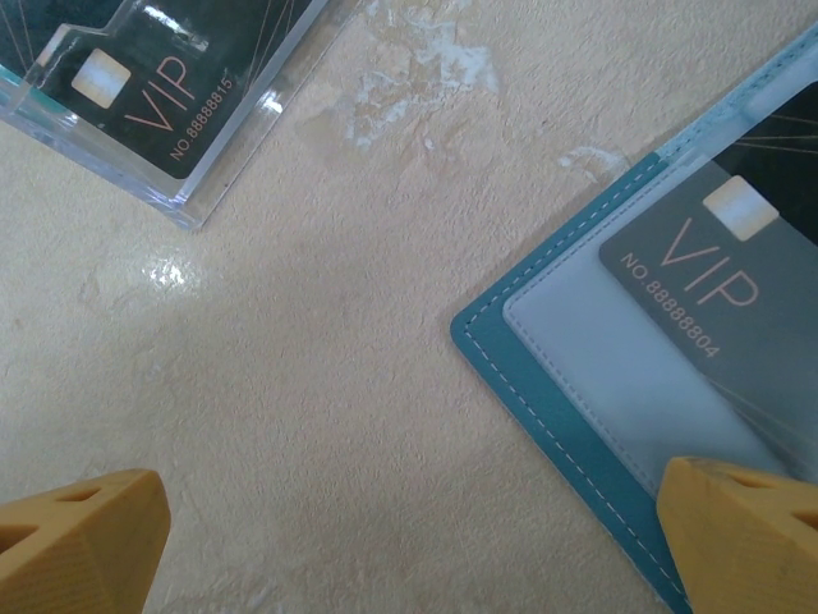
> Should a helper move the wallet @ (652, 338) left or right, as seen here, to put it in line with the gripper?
left
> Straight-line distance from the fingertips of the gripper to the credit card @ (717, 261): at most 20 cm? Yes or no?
yes
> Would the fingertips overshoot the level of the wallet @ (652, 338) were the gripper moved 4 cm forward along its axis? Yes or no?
yes
